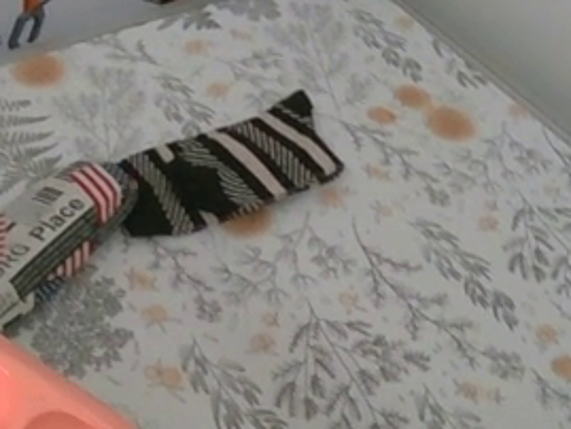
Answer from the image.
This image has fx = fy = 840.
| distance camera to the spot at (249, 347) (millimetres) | 513 |
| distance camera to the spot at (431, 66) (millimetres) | 739 |
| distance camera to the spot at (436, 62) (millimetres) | 745 |
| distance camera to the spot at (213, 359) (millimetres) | 503 |
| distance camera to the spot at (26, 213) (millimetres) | 523 |
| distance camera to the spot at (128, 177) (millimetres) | 577 |
